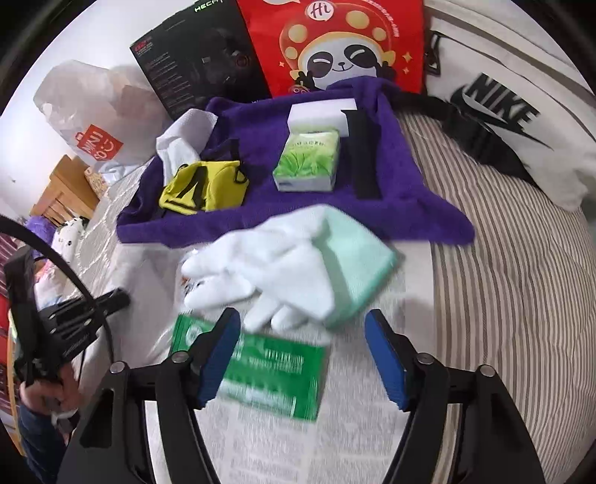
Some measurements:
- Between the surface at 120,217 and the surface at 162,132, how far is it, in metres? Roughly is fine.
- approx. 0.23 metres
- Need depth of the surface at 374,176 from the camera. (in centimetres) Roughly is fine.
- approx. 20 centimetres
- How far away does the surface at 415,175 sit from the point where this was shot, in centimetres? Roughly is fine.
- approx. 15 centimetres
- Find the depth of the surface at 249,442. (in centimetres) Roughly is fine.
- approx. 12 centimetres
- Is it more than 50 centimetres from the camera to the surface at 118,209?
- nope
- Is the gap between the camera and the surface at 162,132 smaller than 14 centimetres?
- nope
